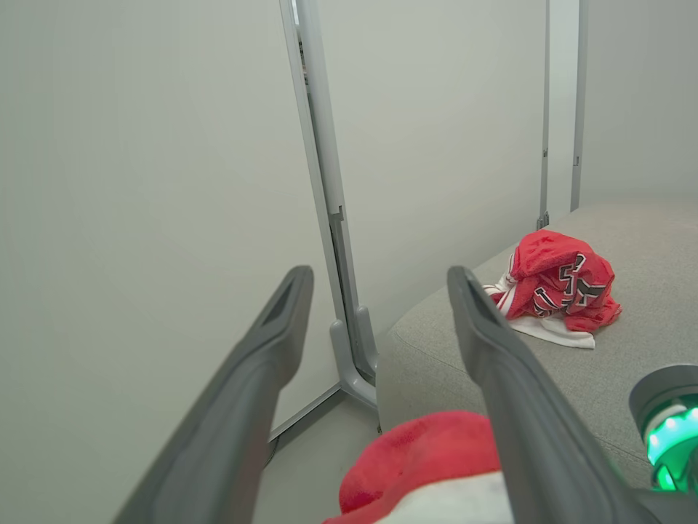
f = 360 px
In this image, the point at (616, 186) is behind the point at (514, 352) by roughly 41 inches.
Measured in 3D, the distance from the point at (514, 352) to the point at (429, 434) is 3 inches.
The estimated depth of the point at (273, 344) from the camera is 3 inches.
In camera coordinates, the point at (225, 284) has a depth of 26 inches.
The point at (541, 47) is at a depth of 46 inches.
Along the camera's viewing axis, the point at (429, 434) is 5 inches out.
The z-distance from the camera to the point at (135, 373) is 24 inches.
